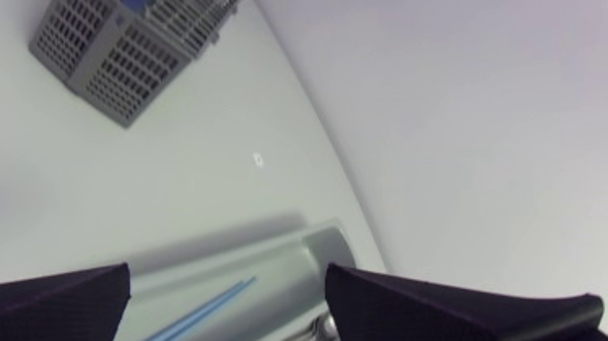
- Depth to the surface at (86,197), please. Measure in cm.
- about 27.3 centimeters
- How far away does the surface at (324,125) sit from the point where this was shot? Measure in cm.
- about 77.2 centimeters
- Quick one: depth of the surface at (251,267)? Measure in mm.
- about 390 millimeters
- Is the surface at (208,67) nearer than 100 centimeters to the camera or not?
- yes
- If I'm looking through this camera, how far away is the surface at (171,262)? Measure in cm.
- about 31.3 centimeters
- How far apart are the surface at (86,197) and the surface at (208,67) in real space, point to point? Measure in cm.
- about 31.6 centimeters
